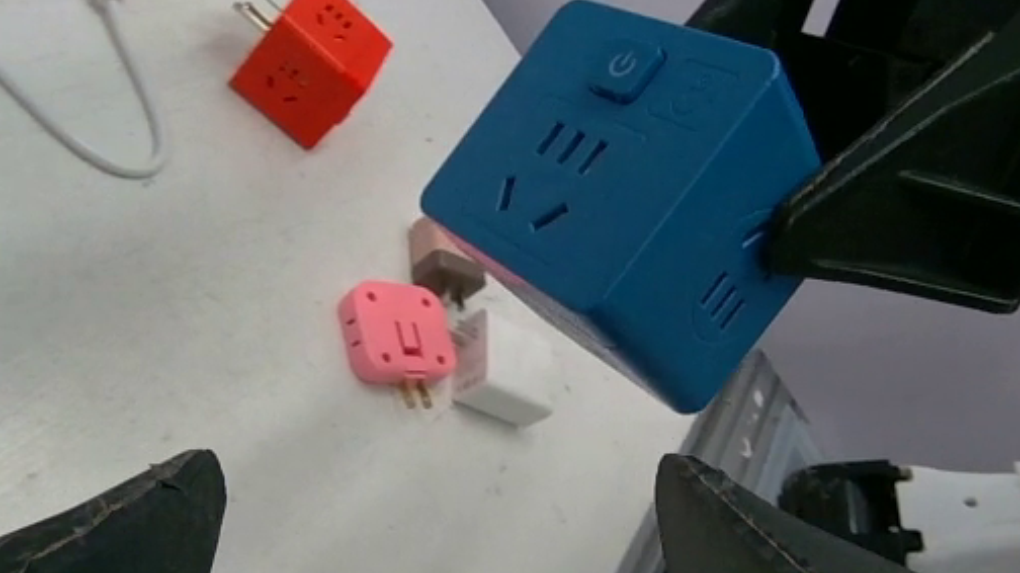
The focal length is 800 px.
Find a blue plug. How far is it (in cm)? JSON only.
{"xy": [632, 191], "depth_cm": 14.9}
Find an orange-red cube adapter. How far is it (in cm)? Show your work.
Pixel: (308, 59)
Endpoints: (251, 102), (347, 1)
Apparent size = sqrt((347 - 251)^2 + (102 - 1)^2) = 139 px
Real size ≈ 7.8 cm
Depth = focal length * real size / apparent size = 800 * 7.8 / 139 = 44.9 cm
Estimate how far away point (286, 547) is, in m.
0.36
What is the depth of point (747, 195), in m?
0.15
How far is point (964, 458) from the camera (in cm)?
74.0
